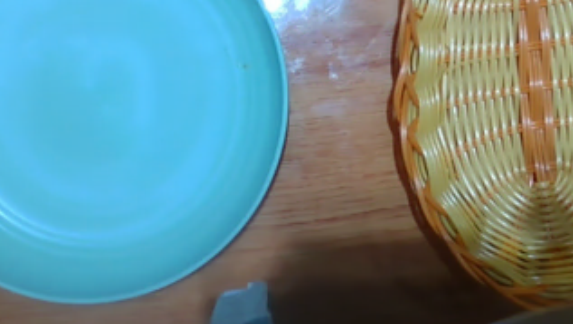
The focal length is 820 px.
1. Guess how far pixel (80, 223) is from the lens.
~42 cm
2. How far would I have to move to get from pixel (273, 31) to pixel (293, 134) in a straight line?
~6 cm
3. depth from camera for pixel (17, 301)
~43 cm
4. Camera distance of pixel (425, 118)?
~40 cm
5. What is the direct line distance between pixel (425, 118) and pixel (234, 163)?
~10 cm
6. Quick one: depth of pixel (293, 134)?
~43 cm
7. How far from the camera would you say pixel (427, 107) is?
~40 cm
